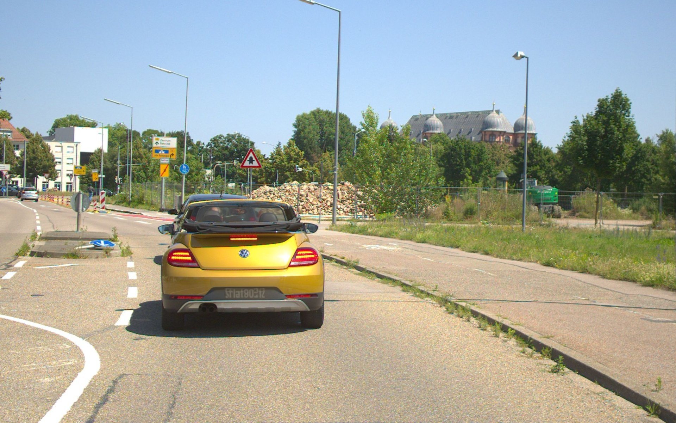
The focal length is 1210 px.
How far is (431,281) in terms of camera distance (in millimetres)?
20193

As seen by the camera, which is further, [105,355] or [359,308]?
[359,308]

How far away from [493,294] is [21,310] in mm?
6884

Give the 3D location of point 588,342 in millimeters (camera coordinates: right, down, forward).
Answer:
(2534, 1344, 12102)

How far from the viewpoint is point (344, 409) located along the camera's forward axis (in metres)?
8.68

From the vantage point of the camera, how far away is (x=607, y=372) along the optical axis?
997cm

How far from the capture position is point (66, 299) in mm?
16666

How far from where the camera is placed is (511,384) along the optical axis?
9.83m

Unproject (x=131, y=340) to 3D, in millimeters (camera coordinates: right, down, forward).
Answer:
(-2150, 1394, 12719)

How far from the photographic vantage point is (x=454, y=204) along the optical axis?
70.8m

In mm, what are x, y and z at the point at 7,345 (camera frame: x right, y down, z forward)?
(-3274, 1372, 12044)

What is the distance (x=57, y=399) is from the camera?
29.4 feet

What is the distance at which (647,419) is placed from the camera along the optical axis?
27.4 feet

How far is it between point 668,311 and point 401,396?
766 cm

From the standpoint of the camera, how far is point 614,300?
1706 cm

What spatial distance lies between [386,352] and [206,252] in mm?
2155

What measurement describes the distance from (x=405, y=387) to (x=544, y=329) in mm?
4087

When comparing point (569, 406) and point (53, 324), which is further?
point (53, 324)

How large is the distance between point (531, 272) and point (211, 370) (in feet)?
44.0

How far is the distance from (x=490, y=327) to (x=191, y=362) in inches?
155

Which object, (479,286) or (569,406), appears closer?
(569,406)

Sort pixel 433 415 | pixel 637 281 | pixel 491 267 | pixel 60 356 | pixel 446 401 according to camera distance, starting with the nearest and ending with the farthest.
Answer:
pixel 433 415 < pixel 446 401 < pixel 60 356 < pixel 637 281 < pixel 491 267

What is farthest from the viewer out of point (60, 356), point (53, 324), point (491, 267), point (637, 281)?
point (491, 267)
